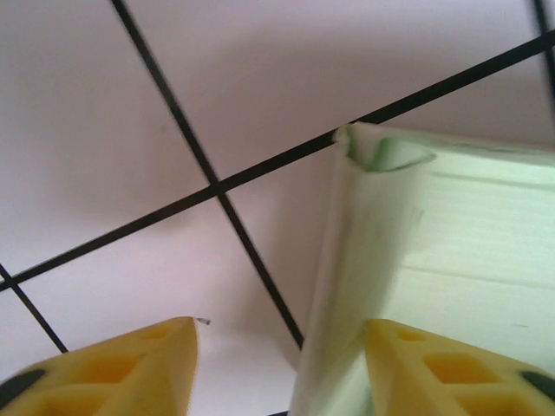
### Which is the closer of the two, the point at x=158, y=372 or the point at x=454, y=318?
I'd say the point at x=158, y=372.

### Which is the closer of the two, the point at x=520, y=214 or the point at x=115, y=302?
I'd say the point at x=520, y=214.

### Compute the depth of the point at x=390, y=180 in camera coordinates. Measure in millimeters.
Roughly 97 mm.

### how far apart the point at x=312, y=179 and the point at x=405, y=254
Measure in millimeters.
roughly 39 mm

### How far is the point at x=390, y=180 from the point at x=158, y=372 in millimeters?
75 mm or so.

### Need depth of the point at x=312, y=179 from the camera. Measure in millimeters.
Around 108 mm.

